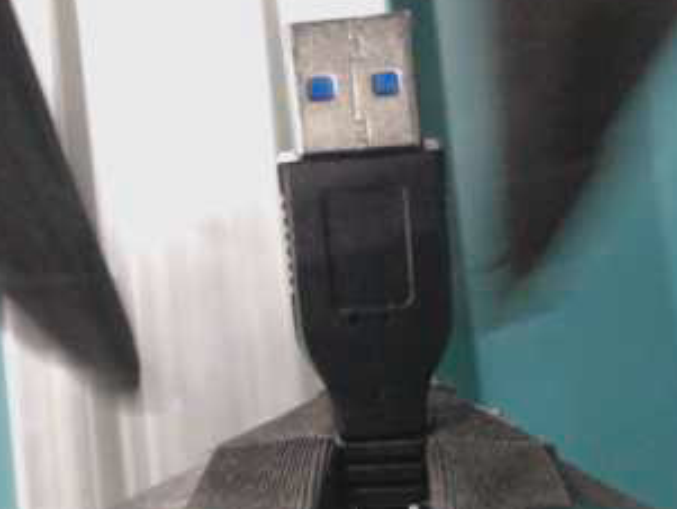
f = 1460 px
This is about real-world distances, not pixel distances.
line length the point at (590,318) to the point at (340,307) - 10.9 cm
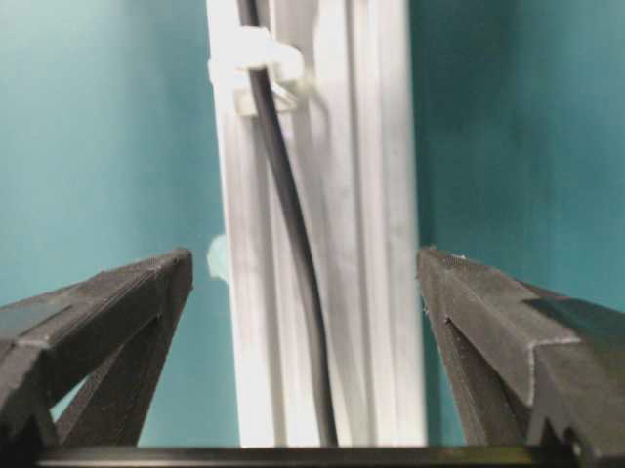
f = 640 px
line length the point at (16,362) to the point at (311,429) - 15.3 cm
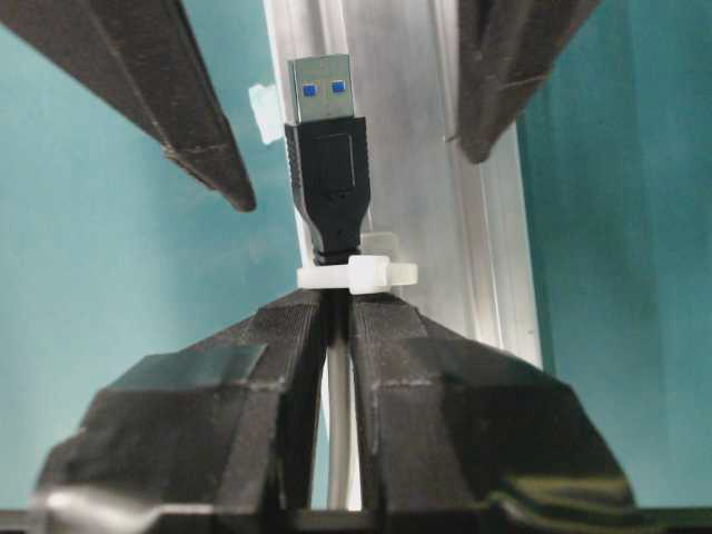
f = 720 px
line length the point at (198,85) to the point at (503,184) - 11.6 cm
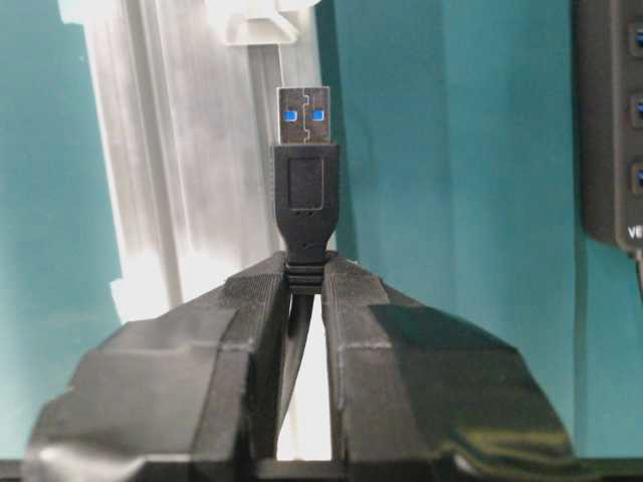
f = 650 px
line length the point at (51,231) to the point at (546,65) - 16.8 cm
